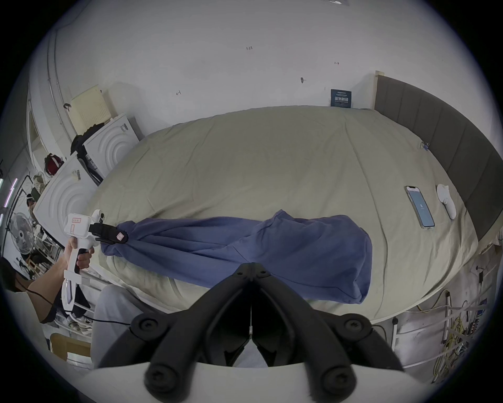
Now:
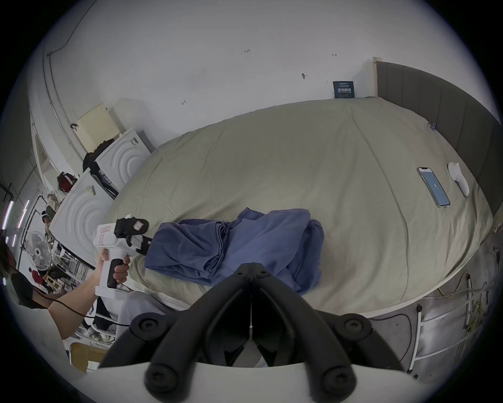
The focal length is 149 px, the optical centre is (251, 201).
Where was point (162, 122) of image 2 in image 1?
[154, 111]
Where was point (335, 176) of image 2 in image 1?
[320, 185]
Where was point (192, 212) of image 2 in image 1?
[171, 209]
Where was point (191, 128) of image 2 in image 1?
[182, 120]
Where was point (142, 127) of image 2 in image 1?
[134, 114]
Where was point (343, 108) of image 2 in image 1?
[337, 117]
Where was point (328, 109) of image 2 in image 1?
[322, 116]
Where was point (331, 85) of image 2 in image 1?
[329, 92]
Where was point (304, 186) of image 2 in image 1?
[287, 193]
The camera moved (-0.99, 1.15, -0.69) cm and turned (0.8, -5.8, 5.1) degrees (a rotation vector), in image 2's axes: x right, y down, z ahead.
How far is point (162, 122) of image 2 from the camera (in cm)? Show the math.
In image 1: (154, 111)
Lens distortion: too large to triangulate
Depth ≈ 114.4 cm
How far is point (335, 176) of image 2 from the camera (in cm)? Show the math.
In image 1: (320, 185)
Lens distortion: too large to triangulate
Depth ≈ 33.4 cm
